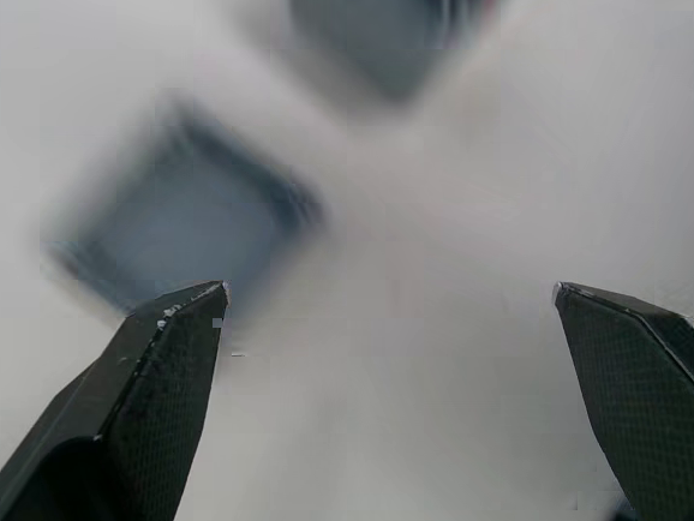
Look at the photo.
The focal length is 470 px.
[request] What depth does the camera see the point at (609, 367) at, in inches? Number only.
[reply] 3.2
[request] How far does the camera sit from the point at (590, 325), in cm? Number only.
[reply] 8.8
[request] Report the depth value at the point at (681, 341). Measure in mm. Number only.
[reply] 68
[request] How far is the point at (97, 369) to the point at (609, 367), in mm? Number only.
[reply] 80
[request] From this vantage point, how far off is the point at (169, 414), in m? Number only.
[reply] 0.069
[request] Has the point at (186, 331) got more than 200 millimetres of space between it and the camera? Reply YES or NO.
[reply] NO
